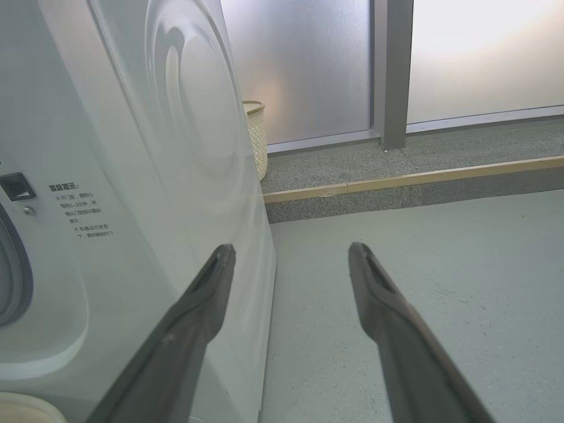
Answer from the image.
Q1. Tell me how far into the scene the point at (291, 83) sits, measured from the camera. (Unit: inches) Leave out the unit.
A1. 42.2

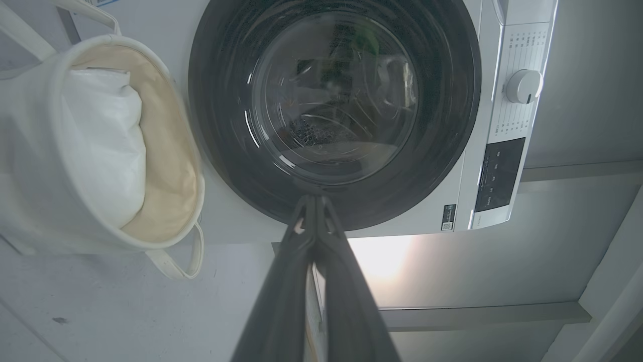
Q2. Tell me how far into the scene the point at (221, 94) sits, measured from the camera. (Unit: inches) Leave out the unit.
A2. 16.9

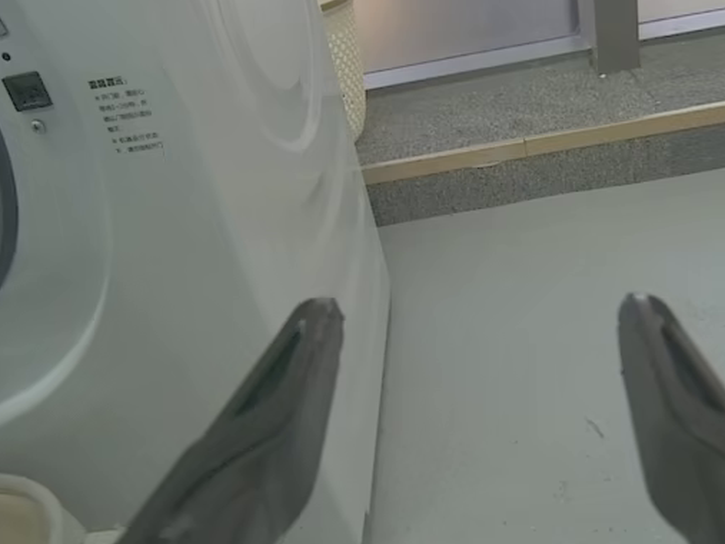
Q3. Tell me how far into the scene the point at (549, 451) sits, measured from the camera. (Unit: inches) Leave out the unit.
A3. 29.2

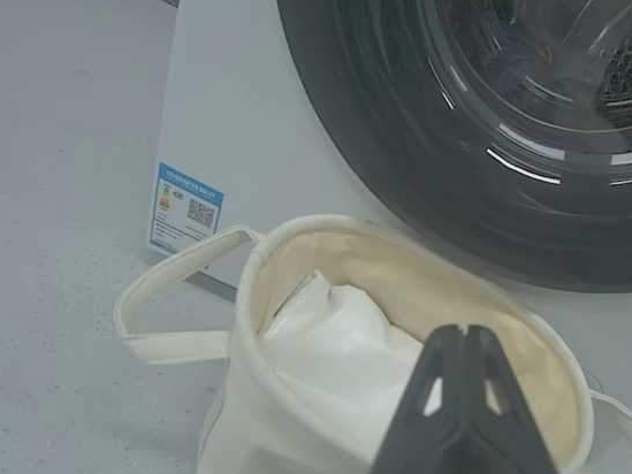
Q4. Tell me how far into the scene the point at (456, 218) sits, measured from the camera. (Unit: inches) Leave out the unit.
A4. 19.0

